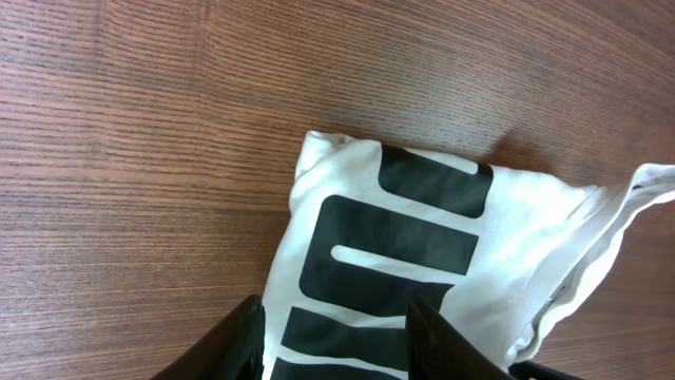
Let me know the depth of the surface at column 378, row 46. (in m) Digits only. 0.179
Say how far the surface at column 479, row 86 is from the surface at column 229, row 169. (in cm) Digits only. 15.7
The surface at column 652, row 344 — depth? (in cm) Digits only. 43.3
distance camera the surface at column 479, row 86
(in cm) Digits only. 21.0
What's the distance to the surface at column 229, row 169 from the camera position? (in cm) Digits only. 16.9
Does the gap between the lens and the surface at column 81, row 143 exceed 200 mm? no
